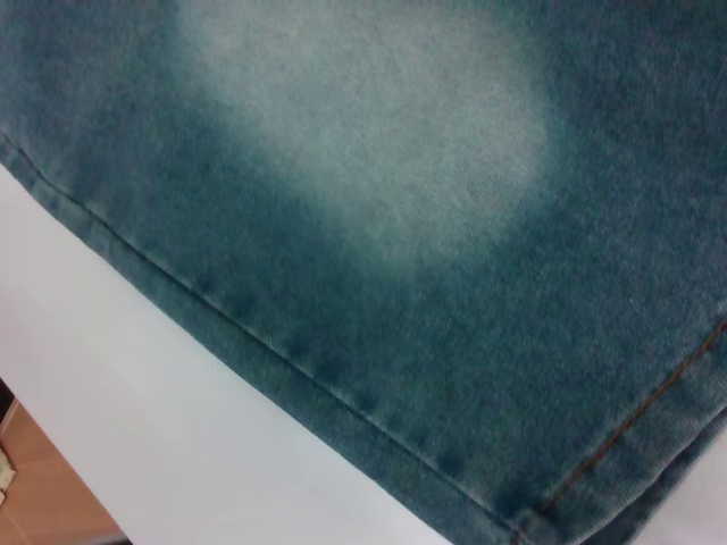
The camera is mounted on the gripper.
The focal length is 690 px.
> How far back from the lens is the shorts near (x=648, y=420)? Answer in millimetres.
187 mm
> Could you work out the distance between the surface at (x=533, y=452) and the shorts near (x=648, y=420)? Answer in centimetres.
3.3 cm
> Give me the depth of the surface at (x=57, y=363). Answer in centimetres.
30.4 cm
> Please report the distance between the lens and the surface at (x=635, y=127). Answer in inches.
7.8 in
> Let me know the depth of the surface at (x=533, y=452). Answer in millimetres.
200 mm
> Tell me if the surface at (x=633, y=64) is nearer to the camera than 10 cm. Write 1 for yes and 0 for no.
0
